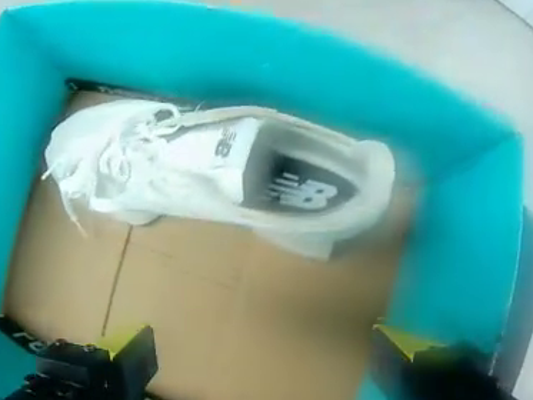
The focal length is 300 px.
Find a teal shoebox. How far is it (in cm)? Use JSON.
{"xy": [159, 46], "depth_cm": 17.9}
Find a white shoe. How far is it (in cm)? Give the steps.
Location: (249, 177)
Edges: (212, 220), (228, 107)
Apparent size = √((228 − 212)² + (220 − 107)²) = 114 px
True size ≈ 6.9 cm
Depth = focal length × true size ÷ apparent size = 300 × 6.9 ÷ 114 = 18.2 cm
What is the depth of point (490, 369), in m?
0.114
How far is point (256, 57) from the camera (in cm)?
17.0
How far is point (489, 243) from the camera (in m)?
0.149
